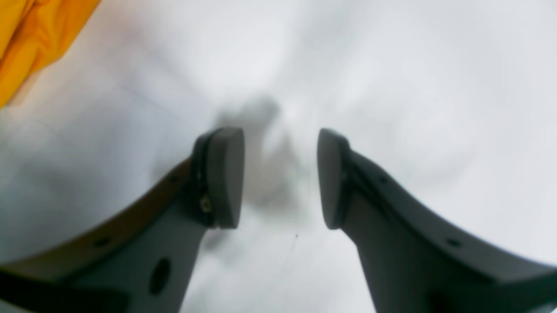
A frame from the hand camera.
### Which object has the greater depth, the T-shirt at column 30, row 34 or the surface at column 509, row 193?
The surface at column 509, row 193

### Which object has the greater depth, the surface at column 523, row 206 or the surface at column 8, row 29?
The surface at column 523, row 206

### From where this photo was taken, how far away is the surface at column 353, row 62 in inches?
Around 5.8 inches

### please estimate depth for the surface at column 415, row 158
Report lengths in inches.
Around 5.9 inches

